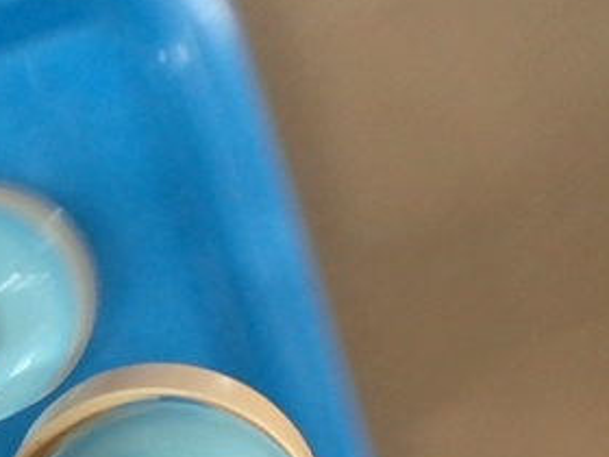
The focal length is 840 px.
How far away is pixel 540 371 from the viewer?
0.869ft

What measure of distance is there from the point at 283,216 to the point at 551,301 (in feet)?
0.316

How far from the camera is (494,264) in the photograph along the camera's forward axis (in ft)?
0.839

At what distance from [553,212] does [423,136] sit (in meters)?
0.046

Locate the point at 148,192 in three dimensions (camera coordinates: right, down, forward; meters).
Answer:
(-0.044, -0.010, 0.235)

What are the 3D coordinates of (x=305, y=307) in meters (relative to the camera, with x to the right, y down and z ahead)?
(0.000, 0.020, 0.216)

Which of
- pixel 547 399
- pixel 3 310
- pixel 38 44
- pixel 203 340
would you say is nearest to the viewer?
pixel 3 310

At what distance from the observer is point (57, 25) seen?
0.214 meters

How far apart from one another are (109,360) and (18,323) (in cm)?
4.7

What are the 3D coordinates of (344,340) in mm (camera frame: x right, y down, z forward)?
(11, 33, 254)

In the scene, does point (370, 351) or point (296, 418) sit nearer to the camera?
point (296, 418)

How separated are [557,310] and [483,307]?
2.3cm

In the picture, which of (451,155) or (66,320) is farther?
(451,155)

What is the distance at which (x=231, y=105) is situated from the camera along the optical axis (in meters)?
0.203

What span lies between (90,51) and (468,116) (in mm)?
108

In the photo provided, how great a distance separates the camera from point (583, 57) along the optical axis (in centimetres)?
24.8

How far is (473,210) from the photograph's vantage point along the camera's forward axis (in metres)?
0.252

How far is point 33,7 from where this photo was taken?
7.88 inches

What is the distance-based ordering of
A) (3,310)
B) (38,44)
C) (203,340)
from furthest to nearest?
(203,340)
(38,44)
(3,310)

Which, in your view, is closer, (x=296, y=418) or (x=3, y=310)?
(x=3, y=310)

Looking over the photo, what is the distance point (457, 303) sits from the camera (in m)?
0.257

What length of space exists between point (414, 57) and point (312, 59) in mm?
29

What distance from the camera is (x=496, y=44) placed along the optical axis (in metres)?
0.243
